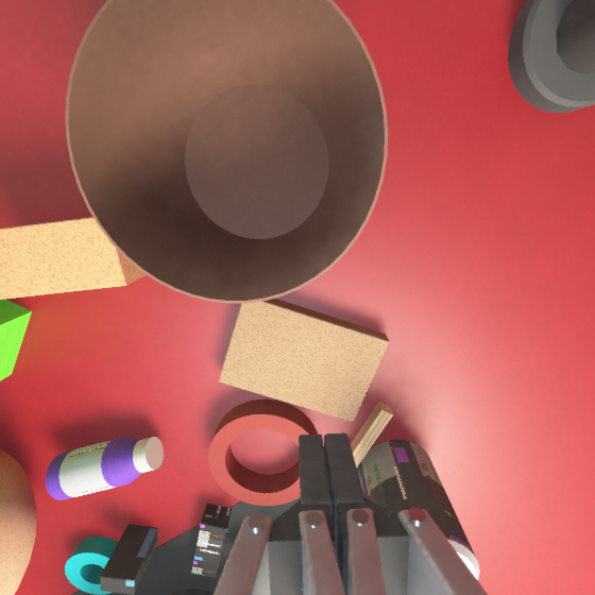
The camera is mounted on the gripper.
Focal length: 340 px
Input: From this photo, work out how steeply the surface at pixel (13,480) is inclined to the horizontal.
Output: 58°
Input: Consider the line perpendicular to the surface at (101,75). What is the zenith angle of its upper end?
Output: 88°
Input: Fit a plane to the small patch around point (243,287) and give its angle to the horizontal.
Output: 87°
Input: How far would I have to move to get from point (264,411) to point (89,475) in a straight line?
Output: 0.173 m
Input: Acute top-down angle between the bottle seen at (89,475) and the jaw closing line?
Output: 16°
